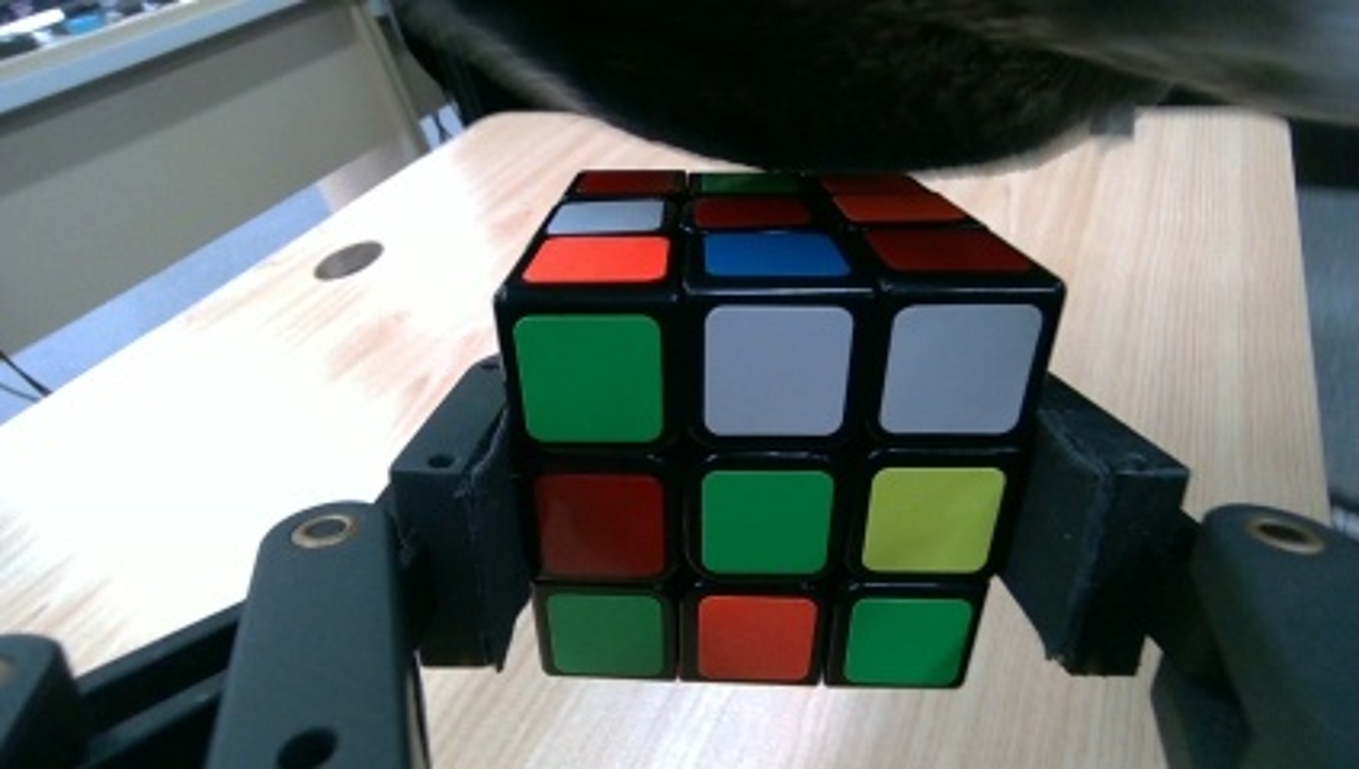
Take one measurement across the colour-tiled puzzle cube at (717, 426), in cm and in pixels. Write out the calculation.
Physical span ~ 6.1 cm
Endpoints: (510, 420), (1029, 437)
Span in pixels = sqrt((1029 - 510)**2 + (437 - 420)**2) = 519 px
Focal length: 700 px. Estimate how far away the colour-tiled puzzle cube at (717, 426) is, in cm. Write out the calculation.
Depth = focal length * physical span / span in pixels = 700 * 6.1 / 519 = 8.2 cm
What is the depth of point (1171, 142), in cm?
37.9
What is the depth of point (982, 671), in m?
0.189
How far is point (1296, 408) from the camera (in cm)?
23.3
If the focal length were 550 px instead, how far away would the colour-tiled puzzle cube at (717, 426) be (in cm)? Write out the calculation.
Depth = focal length * physical span / span in pixels = 550 * 6.1 / 519 = 6.5 cm
